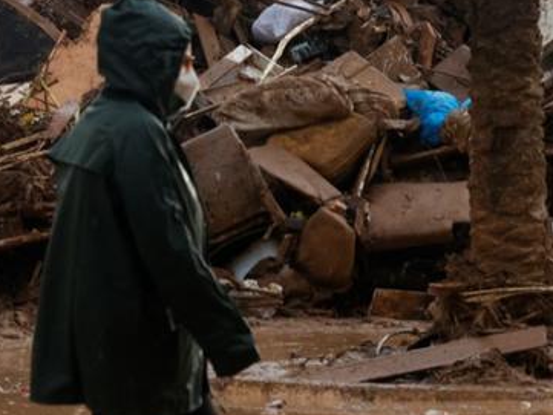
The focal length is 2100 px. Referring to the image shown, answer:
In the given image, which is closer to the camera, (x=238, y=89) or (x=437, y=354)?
(x=437, y=354)

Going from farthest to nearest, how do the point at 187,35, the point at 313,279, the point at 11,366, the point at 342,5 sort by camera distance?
the point at 342,5, the point at 313,279, the point at 11,366, the point at 187,35

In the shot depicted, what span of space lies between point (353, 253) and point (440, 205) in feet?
2.55

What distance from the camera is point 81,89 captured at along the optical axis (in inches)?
729

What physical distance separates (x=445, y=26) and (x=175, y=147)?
544 inches

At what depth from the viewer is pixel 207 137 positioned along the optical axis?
1583cm

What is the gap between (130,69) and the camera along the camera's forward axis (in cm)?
556

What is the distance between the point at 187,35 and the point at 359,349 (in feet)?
22.9

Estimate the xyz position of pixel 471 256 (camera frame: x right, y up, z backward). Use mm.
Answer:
(1126, -283, -12161)

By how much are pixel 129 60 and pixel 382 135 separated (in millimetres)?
10880

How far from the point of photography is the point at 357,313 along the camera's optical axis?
15.9 metres

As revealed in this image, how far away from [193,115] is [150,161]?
1148 cm

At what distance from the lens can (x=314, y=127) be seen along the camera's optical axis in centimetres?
1633

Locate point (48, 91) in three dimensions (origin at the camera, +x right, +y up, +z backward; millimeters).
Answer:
(-1961, 999, -18158)

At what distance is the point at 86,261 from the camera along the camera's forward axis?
542cm

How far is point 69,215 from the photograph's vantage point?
17.9ft

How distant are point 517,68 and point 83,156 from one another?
689 centimetres

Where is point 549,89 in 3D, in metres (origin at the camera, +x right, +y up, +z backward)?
(2.21, 0.95, -17.04)

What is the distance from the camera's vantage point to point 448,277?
12580mm

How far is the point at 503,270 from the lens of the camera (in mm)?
11867

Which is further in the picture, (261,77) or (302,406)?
(261,77)

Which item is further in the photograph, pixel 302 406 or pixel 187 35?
pixel 302 406

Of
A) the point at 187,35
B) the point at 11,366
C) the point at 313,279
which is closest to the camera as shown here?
the point at 187,35
